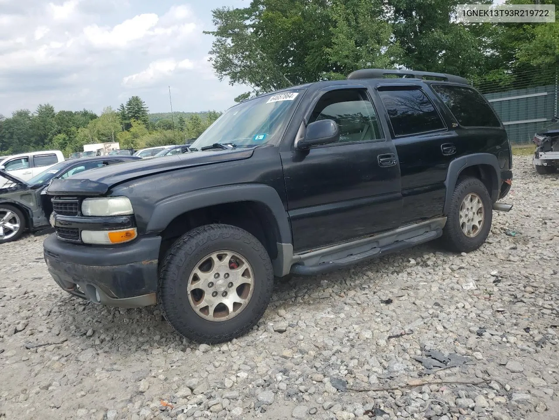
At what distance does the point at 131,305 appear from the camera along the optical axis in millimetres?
2820

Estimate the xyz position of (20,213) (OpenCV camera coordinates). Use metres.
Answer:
(-5.05, 0.07, 8.25)

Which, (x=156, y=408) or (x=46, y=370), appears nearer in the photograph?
(x=156, y=408)

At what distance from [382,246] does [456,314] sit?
2.92 feet

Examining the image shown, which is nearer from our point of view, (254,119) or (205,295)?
(205,295)

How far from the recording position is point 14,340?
3.44m

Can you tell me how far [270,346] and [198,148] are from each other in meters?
1.92

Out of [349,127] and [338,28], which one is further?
[338,28]

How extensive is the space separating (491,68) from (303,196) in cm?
2500

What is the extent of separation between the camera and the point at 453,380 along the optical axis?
247 cm

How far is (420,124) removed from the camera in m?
4.27

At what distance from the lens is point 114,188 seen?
2770 millimetres

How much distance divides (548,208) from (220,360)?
602 centimetres

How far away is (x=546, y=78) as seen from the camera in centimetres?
1711

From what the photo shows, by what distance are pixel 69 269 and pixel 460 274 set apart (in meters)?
3.49

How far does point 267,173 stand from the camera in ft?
10.4

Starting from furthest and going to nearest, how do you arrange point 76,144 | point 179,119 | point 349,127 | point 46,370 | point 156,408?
1. point 76,144
2. point 179,119
3. point 349,127
4. point 46,370
5. point 156,408

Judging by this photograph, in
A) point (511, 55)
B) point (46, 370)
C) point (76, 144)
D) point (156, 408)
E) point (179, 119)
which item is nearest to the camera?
point (156, 408)

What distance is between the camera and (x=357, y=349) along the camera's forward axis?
9.55ft

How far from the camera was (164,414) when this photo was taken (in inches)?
94.1

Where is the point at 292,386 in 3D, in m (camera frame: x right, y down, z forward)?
(0.08, 1.07, 2.56)

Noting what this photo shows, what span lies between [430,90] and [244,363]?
344 centimetres

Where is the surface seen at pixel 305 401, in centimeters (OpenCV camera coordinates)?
(15, 109, 241)
